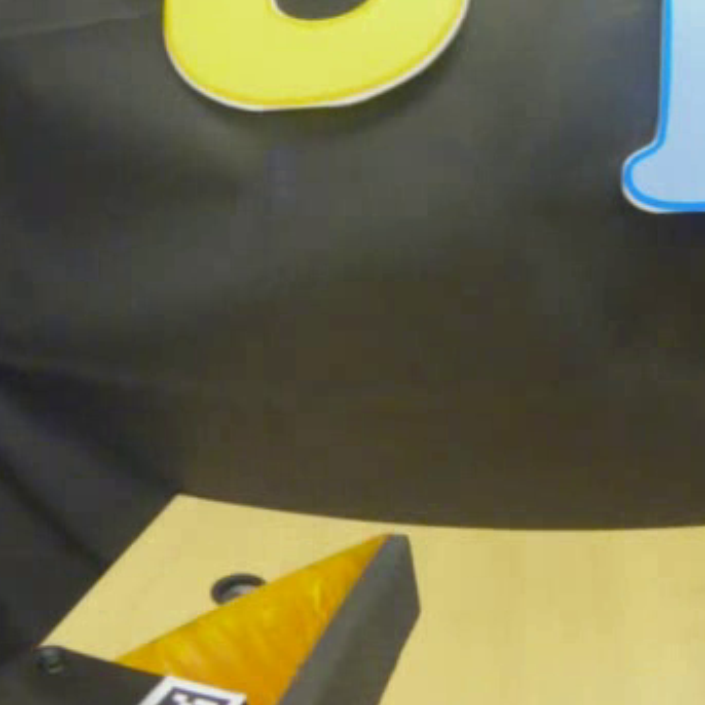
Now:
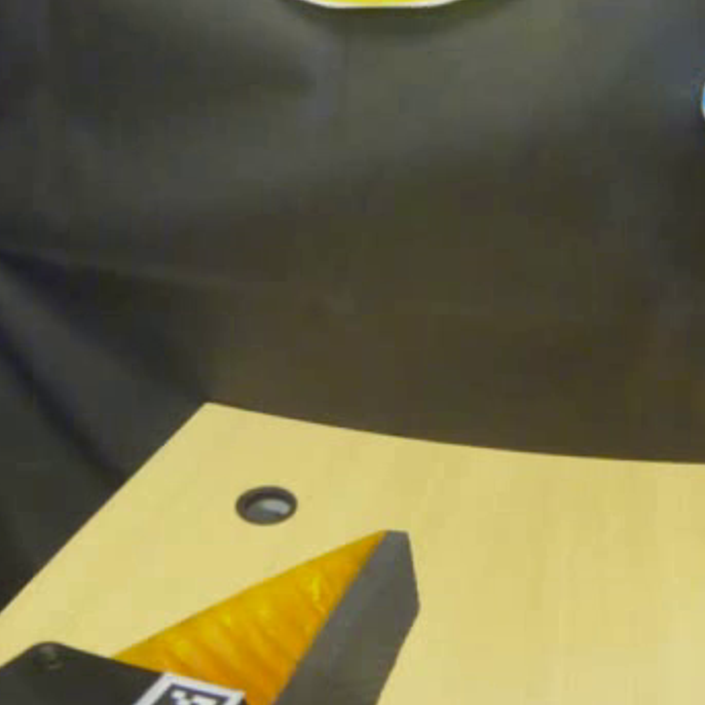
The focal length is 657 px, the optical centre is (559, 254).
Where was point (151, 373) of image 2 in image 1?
[120, 468]
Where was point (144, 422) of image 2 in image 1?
[120, 514]
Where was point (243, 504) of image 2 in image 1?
[218, 589]
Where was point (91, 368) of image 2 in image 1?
[64, 465]
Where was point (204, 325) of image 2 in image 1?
[164, 424]
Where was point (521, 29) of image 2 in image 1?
[439, 117]
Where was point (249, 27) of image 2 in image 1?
[178, 132]
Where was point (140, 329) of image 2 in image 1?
[105, 426]
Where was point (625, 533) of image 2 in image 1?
[592, 602]
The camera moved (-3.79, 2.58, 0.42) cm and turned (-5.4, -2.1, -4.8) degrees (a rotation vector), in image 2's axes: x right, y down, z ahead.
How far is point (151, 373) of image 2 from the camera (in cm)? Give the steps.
Same point in image 1: (120, 468)
Lens distortion: too large to triangulate
Estimated depth ≈ 63.5 cm
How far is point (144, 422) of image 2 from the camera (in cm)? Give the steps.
Same point in image 1: (120, 514)
Lens distortion: too large to triangulate
Estimated depth ≈ 65.4 cm
